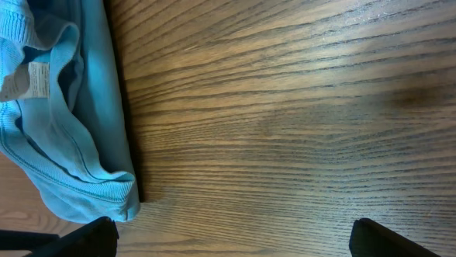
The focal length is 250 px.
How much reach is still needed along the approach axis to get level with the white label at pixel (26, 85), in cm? about 11.2 centimeters
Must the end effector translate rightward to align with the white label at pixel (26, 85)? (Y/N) N
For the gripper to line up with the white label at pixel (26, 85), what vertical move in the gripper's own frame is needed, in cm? up by 3.0 centimeters
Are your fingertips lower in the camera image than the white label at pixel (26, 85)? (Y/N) Y
